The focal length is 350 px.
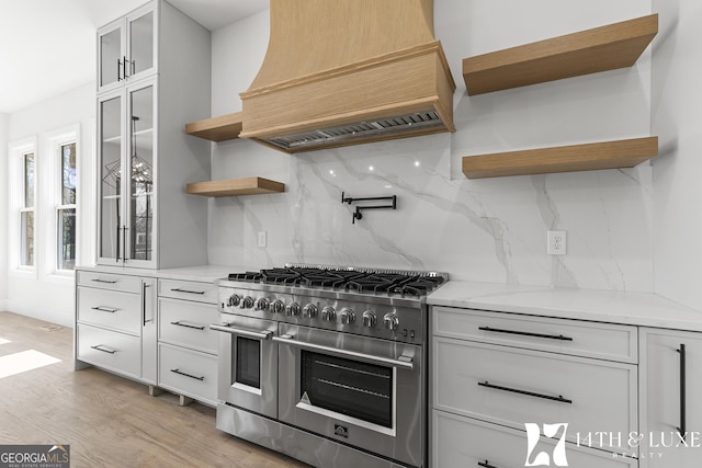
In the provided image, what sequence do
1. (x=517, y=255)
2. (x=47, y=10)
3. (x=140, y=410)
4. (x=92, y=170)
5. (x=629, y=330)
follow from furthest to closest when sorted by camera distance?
(x=92, y=170) → (x=47, y=10) → (x=140, y=410) → (x=517, y=255) → (x=629, y=330)

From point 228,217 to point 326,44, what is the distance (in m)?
1.65

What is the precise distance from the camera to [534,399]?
135cm

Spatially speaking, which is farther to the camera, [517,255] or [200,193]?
[200,193]

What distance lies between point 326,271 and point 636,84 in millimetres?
1914

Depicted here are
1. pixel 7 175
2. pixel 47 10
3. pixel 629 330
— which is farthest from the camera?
pixel 7 175

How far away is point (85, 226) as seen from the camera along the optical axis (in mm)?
4094

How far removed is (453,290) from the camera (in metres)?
1.70

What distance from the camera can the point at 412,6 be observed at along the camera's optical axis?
174 centimetres

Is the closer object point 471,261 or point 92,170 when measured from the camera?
point 471,261

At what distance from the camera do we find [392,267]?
2.27 m

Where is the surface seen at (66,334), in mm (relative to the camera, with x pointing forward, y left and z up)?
(4000, 3252, -1153)

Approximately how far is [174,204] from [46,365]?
6.19 ft

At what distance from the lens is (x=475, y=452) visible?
4.76 ft

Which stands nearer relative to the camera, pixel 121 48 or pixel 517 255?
pixel 517 255

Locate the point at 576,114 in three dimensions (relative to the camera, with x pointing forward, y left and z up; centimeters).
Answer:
(182, -117, 62)

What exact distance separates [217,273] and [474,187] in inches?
70.0

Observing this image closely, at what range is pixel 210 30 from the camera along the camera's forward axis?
3.04 metres

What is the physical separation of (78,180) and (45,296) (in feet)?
5.80

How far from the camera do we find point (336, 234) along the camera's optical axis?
2.47m

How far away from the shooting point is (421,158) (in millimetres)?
2178

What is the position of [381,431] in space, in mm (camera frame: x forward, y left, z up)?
(1571, -135, -886)

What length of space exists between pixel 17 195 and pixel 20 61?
2.46 meters
